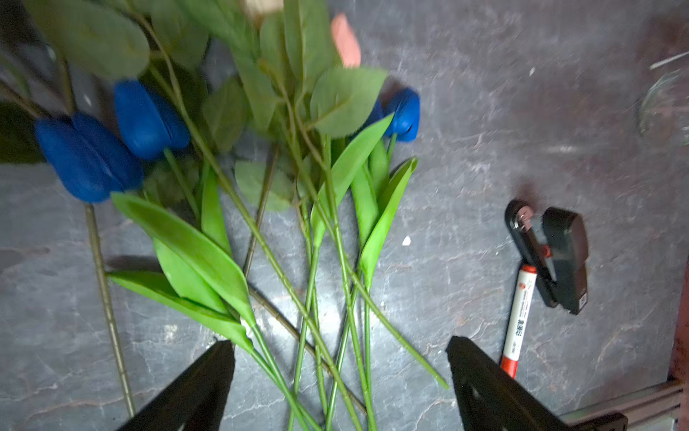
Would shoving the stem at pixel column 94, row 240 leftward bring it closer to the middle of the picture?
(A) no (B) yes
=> A
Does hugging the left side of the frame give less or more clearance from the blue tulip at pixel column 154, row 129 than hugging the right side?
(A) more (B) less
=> B
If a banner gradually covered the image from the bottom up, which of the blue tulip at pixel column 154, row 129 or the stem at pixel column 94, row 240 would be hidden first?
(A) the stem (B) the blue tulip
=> A
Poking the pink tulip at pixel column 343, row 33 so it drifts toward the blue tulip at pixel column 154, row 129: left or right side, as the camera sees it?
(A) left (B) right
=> B
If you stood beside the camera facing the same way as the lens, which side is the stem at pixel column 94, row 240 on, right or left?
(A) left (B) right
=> A
